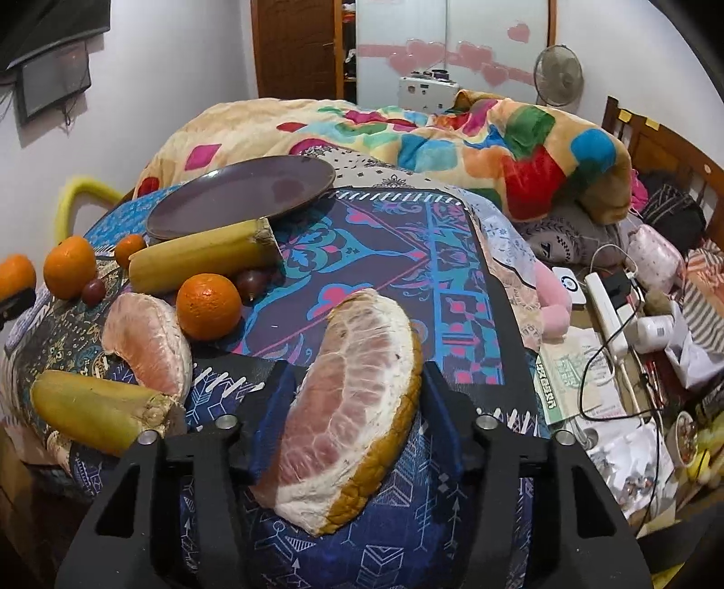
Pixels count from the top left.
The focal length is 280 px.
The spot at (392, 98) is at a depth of 157.1 cm.
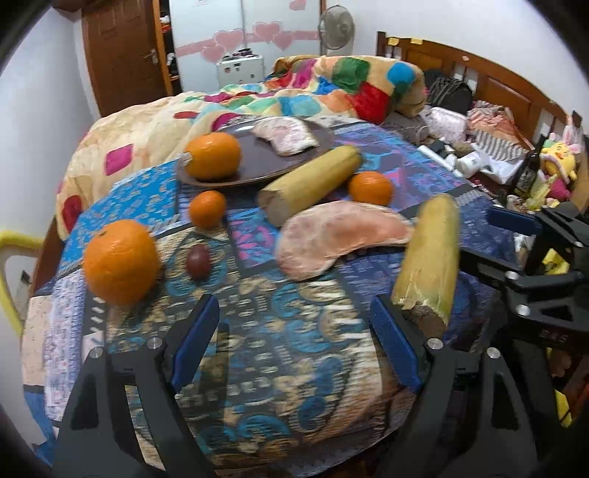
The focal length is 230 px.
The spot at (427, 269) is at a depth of 10.0 cm.
